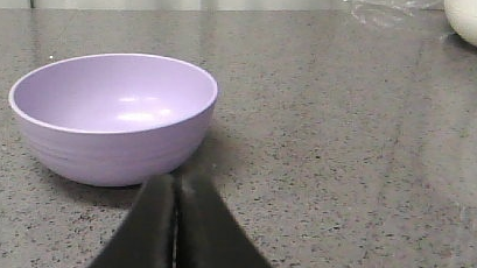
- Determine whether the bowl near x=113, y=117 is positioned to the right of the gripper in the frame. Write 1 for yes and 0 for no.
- 0
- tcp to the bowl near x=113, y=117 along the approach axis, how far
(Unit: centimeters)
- ~28.5 cm.
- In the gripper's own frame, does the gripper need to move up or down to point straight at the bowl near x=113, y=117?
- Down.
